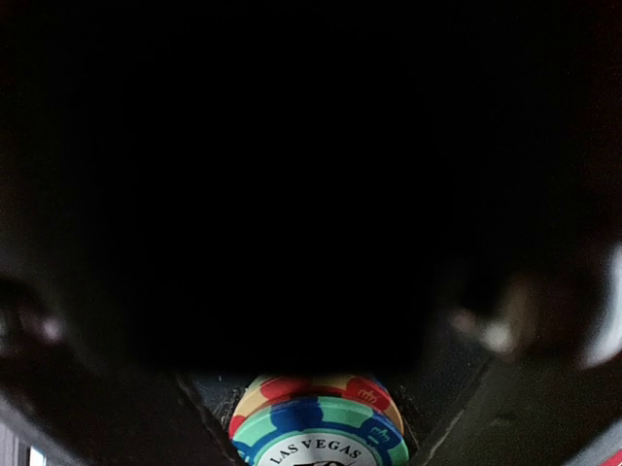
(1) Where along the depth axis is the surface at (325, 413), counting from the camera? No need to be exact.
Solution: 2 inches, roughly.
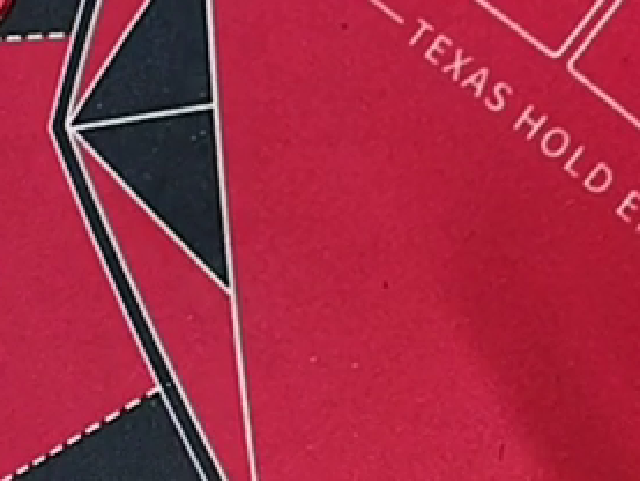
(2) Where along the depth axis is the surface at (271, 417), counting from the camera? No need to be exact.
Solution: 7 inches, roughly.
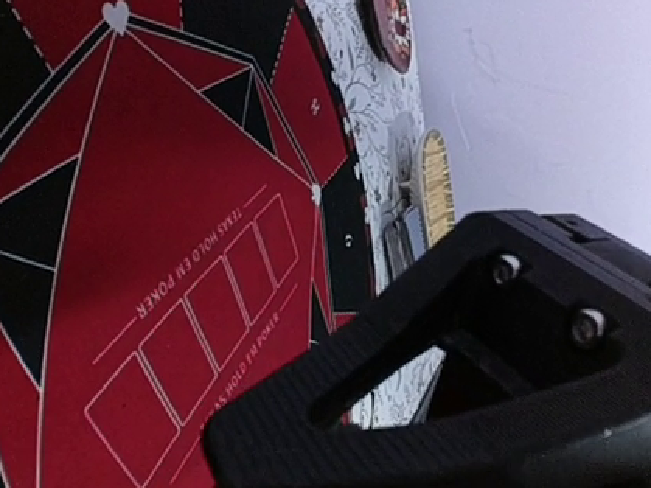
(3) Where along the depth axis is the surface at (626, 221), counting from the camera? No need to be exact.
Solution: 28 inches, roughly.
